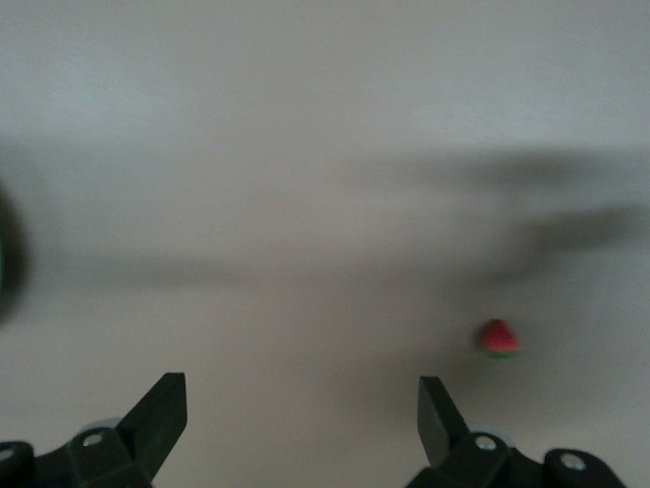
- Estimate the distance between the camera and the surface at column 616, row 398. [centimeters] Return JSON.
- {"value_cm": 42.8}
- What depth does the camera see the surface at column 135, row 216 at in centimeters? Return JSON.
- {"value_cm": 33.6}
- What is the direct line distance between the surface at column 119, row 165 and the surface at column 173, row 186 in centimeters? Return JSON.
- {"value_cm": 4.5}
- Of the two, the surface at column 111, row 460 and the surface at column 119, row 165, which one is farther back? Return JSON.
- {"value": "surface at column 119, row 165"}
